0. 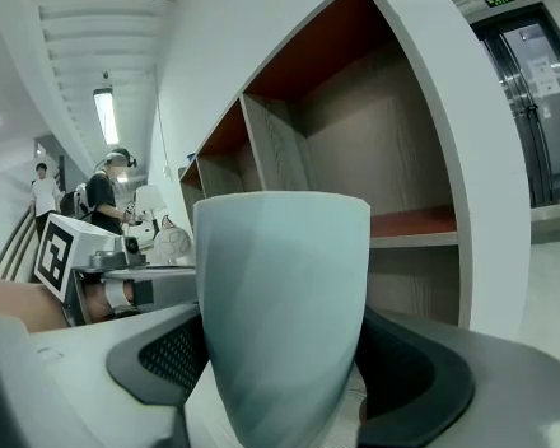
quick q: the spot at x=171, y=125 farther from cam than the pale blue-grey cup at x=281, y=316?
yes
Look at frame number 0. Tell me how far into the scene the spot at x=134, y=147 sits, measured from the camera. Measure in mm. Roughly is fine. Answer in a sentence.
In camera coordinates, the spot at x=134, y=147 has a depth of 2891mm.
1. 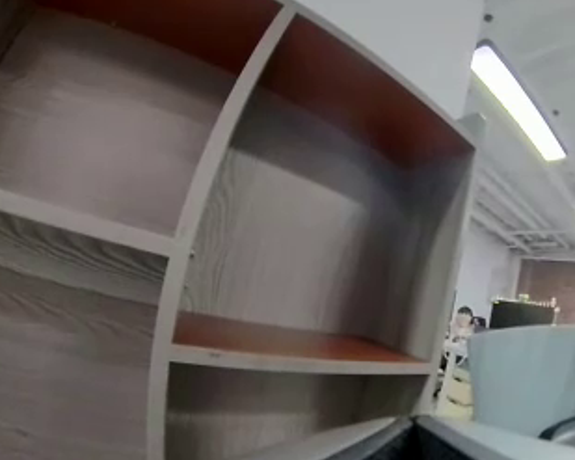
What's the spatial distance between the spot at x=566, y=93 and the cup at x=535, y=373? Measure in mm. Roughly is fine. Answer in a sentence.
The actual distance between the spot at x=566, y=93 and the cup at x=535, y=373 is close to 2506mm.
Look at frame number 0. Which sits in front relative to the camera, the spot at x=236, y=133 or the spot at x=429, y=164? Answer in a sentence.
Between the spot at x=429, y=164 and the spot at x=236, y=133, the nearer to the camera turns out to be the spot at x=429, y=164.
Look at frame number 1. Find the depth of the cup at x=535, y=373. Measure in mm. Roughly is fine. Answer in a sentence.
The distance from the camera to the cup at x=535, y=373 is 82mm.
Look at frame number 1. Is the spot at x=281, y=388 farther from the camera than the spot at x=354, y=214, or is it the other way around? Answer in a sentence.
Depth comparison of the spot at x=281, y=388 and the spot at x=354, y=214: the farther is the spot at x=354, y=214.
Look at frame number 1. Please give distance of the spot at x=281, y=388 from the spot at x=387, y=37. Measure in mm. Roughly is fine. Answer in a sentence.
Taking depth into account, the spot at x=281, y=388 and the spot at x=387, y=37 are 549mm apart.
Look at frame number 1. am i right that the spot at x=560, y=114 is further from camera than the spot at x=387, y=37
yes
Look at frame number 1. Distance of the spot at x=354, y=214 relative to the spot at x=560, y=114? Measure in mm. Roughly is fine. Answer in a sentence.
The direct distance between the spot at x=560, y=114 and the spot at x=354, y=214 works out to 2514mm.
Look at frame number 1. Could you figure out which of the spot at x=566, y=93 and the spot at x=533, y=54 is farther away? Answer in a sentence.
Of the spot at x=566, y=93 and the spot at x=533, y=54, the one sitting further away is the spot at x=566, y=93.
